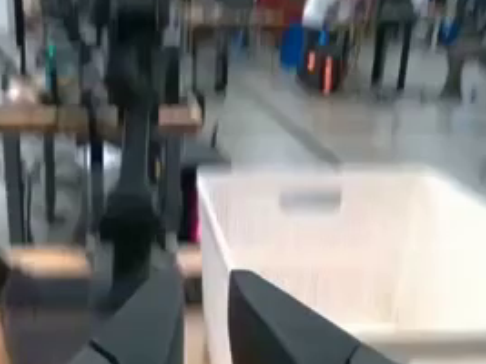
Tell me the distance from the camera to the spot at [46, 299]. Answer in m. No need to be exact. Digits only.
0.7
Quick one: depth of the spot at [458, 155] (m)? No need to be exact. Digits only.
4.3
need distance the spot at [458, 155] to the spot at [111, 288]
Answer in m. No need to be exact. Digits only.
3.9
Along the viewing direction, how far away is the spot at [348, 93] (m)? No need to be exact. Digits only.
5.7
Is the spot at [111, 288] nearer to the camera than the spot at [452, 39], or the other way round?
spot at [111, 288]
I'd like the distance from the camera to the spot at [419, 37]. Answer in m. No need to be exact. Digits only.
5.6
